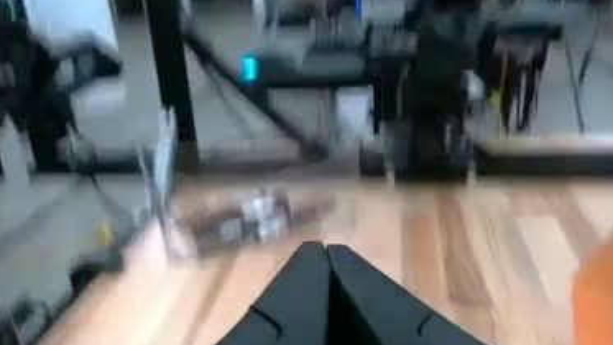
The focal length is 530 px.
### is point (436, 40) more distant from the lens than point (221, 115)
True or false?
False.

### Distance of point (138, 173) from the lens, in cm? Digits only.
85.8

### Can you tell how far point (248, 168) is from the camera, in cm? Digits only.
81.5

### What is the depth value of point (341, 158), in cm? Digits only.
77.6

### the depth at point (401, 188), in cm? Digits only.
74.1

### Camera distance of point (554, 109), in cm? Digits only.
364.9

